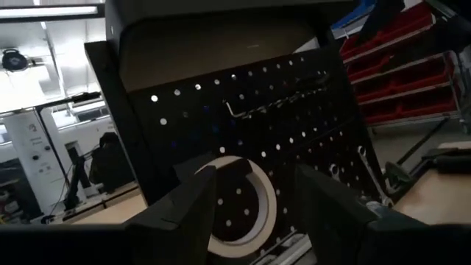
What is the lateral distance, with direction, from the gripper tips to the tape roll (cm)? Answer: left 0.9
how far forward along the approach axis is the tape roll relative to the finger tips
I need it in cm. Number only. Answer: 8.7
